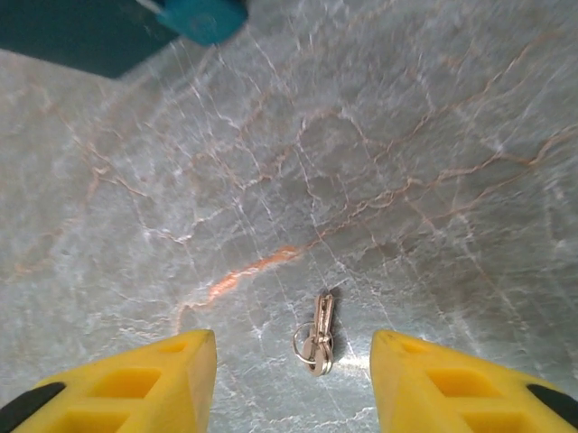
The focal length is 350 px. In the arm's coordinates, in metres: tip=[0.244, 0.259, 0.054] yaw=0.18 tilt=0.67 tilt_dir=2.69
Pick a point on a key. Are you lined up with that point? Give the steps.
Key: at (316, 335)
Spot straight below the gripper: (353, 303)
Offset right in the picture ~ -0.014 m
Offset up in the picture ~ -0.015 m
Picture right, in the arm's axes = (cos(yaw), sin(yaw)) = (cos(0.18), sin(0.18)) = (0.984, 0.179)
Picture up, in the arm's axes = (-sin(yaw), cos(yaw)) = (-0.179, 0.984)
Move = offset right * picture right + offset up * picture up = -0.014 * (0.984, 0.179) + (-0.015) * (-0.179, 0.984) = (-0.011, -0.017) m
Target = tip + move = (0.244, 0.259) + (-0.011, -0.017) = (0.233, 0.242) m
Length of the move = sqrt((-0.011)**2 + (-0.017)**2) = 0.02025 m
Lined up (within 0.02 m)? 0.02025 >= 0.02, so no
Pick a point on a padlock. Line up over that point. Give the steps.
Padlock: at (204, 18)
Spot straight below the gripper: (353, 303)
Offset right in the picture ~ -0.053 m
Offset up in the picture ~ 0.106 m
Picture right, in the arm's axes = (cos(yaw), sin(yaw)) = (cos(0.18), sin(0.18)) = (0.984, 0.179)
Picture up, in the arm's axes = (-sin(yaw), cos(yaw)) = (-0.179, 0.984)
Move = offset right * picture right + offset up * picture up = -0.053 * (0.984, 0.179) + 0.106 * (-0.179, 0.984) = (-0.071, 0.095) m
Target = tip + move = (0.244, 0.259) + (-0.071, 0.095) = (0.173, 0.354) m
Length of the move = sqrt((-0.071)**2 + 0.095**2) = 0.119 m
Lined up already (within 0.02 m)? 0.119 >= 0.02, so no
